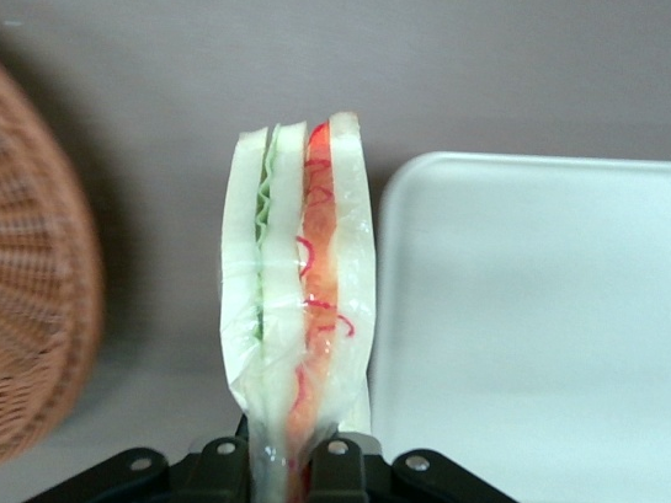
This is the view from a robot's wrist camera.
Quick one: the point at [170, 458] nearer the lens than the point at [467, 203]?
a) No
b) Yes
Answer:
a) No
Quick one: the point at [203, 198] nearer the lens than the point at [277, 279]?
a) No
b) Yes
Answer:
a) No
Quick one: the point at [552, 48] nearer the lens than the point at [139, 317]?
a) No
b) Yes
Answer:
b) Yes
